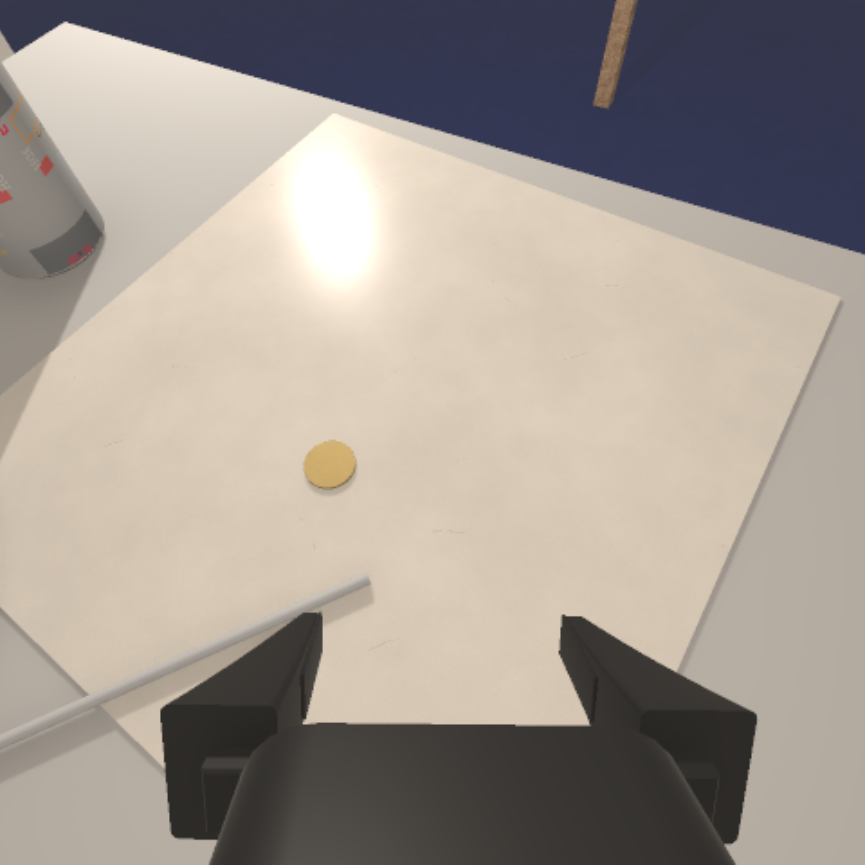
(1) How much more forward travel do the fingers need to be level with the coin? (in mm)
Solution: 114
(2) gripper pushed 130 mm where it points... still short of the spot at (314, 280)? (yes/no)
Solution: Yes.
(3) Sideways move to line up with the coin, please. (in mm)
Solution: left 43
(4) Could you tell me how far to the left or right the spot at (361, 197) is from the fingers? (in mm)
Solution: left 37
(5) In the wrist view, how should the gripper be shifted to sit in line with the spot at (712, 242)? (in mm)
Solution: right 160 and up 119
(6) How far ahead of the fingertips, in the direction they point, is the spot at (361, 197)? (in mm)
Solution: 238
(7) The spot at (712, 242): still ahead of the fingertips after they advance 370 mm in the direction they face? (yes/no)
Solution: No.
